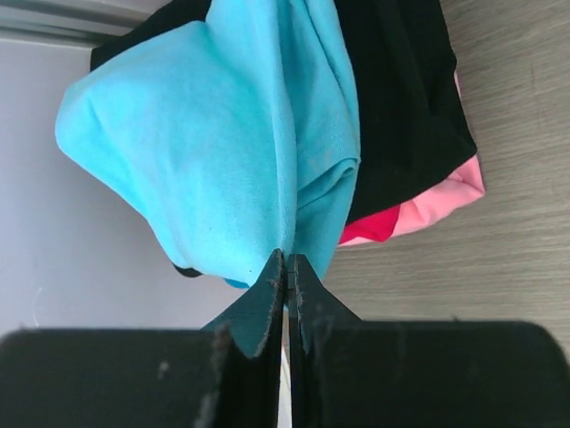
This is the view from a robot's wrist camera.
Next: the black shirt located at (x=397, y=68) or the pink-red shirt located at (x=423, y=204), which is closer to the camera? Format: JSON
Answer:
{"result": "black shirt"}
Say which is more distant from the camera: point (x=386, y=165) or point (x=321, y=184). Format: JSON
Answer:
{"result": "point (x=386, y=165)"}
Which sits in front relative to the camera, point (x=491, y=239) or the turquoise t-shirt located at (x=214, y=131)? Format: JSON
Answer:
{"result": "turquoise t-shirt located at (x=214, y=131)"}
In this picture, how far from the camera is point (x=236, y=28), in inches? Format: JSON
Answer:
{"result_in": 8.4}
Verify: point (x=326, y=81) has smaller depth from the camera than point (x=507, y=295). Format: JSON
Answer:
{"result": true}
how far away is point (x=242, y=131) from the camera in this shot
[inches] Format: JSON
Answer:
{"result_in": 7.9}
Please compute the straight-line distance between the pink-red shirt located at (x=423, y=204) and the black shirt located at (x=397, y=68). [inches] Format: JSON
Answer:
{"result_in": 3.8}
